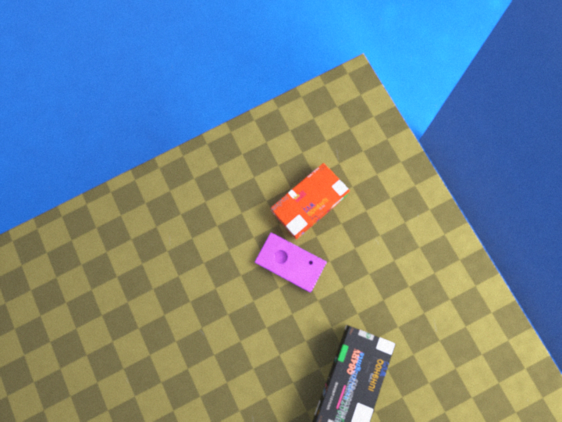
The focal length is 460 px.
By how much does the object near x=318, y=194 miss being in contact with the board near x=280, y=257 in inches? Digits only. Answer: 0.3
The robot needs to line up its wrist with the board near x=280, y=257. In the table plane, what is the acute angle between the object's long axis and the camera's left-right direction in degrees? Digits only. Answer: 28
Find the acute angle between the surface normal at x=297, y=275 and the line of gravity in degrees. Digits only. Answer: 0
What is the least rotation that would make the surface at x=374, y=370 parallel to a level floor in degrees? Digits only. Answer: 0
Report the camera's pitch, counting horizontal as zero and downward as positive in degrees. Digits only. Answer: 78
